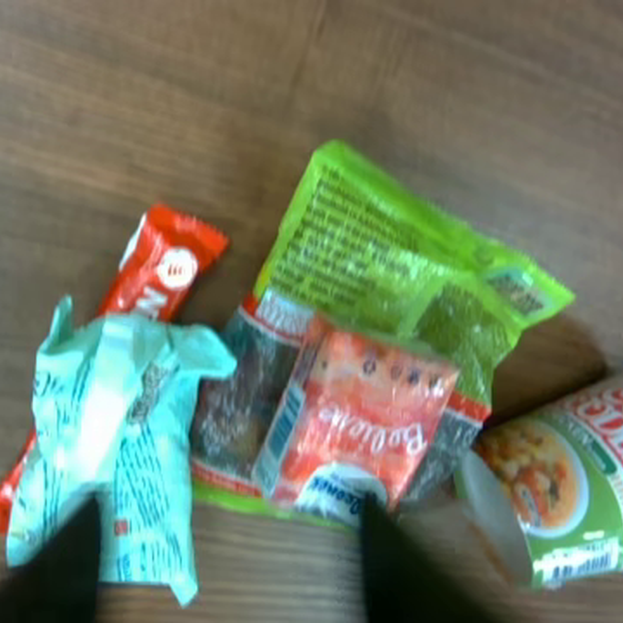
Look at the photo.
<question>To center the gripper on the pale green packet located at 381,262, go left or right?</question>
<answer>Easy: right.</answer>
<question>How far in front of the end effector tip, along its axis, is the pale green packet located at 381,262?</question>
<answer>Something like 128 mm.</answer>
